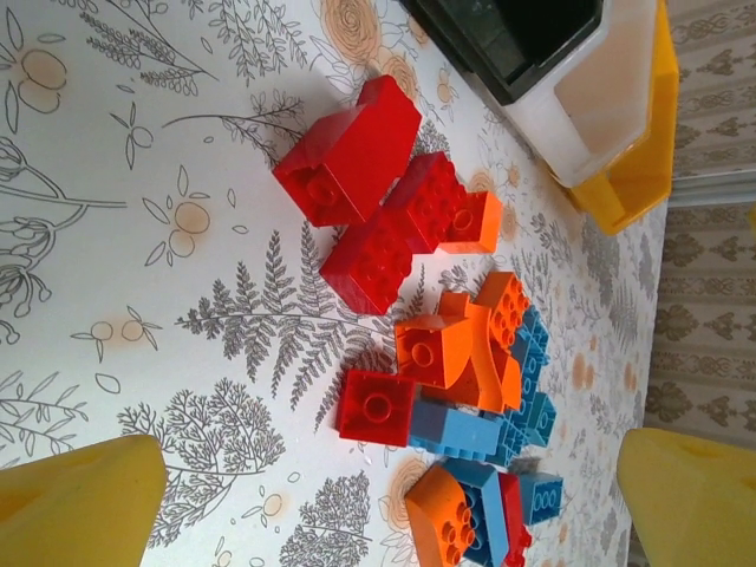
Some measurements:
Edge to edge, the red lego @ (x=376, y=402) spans 1.3 inches.
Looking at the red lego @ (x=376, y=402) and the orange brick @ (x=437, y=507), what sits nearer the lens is the red lego.
